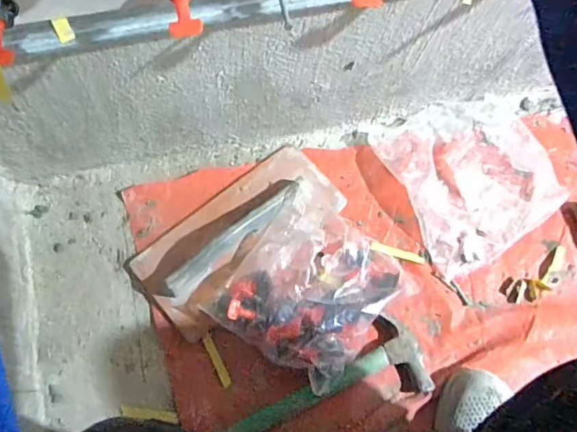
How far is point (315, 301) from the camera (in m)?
0.670
